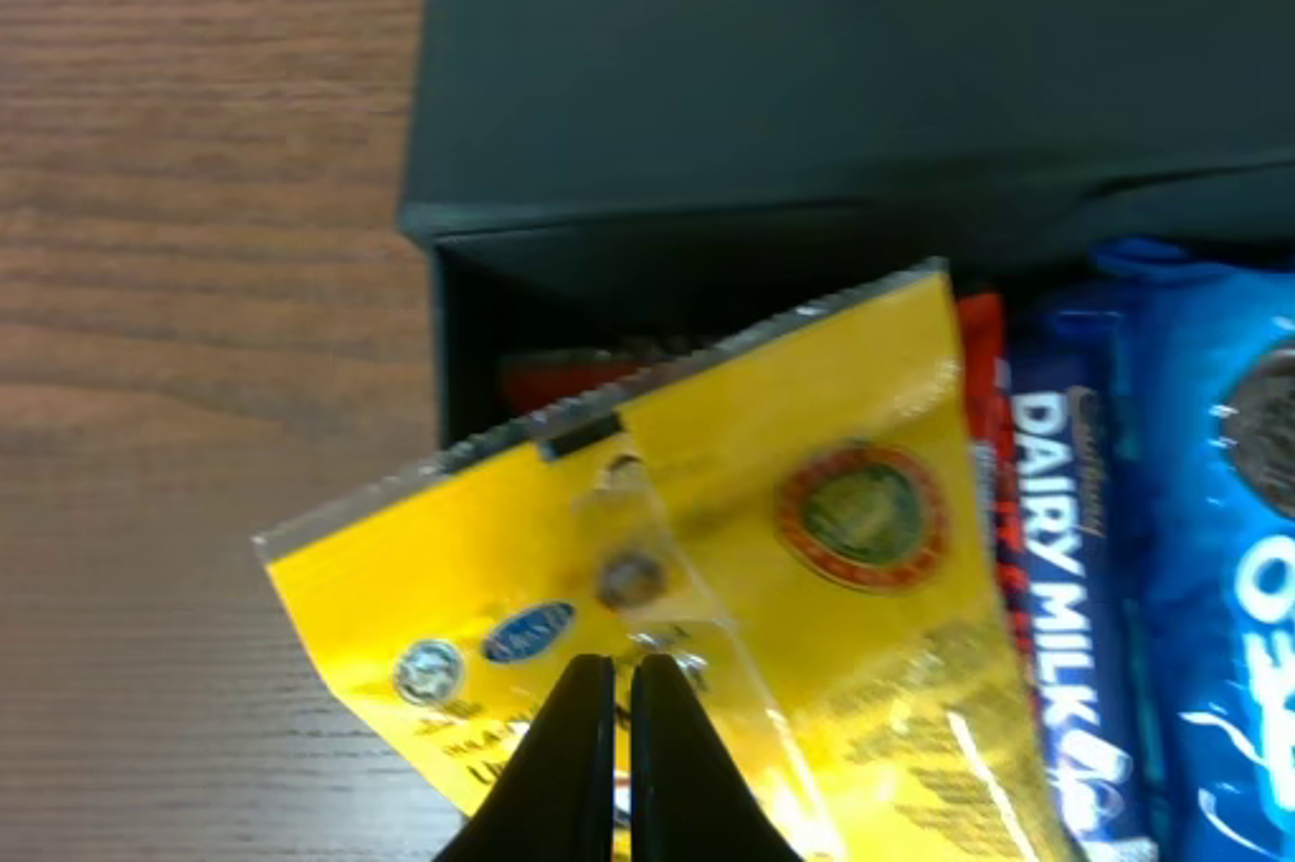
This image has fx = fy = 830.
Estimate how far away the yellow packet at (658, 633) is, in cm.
12.9
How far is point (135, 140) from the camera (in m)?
0.231
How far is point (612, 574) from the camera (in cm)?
12.2
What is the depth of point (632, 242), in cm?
15.5
